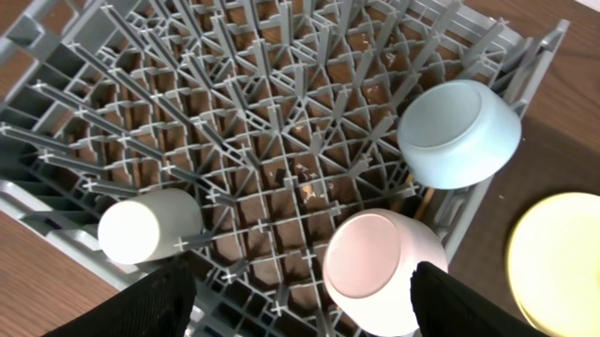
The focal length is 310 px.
> which way does the grey rack seen at (x=263, y=132) need to move to get to the yellow plate seen at (x=553, y=258)? left or right?
right
> The grey rack seen at (x=263, y=132) remains still. In the picture, must the yellow plate seen at (x=553, y=258) travel down or up to get to it?
up
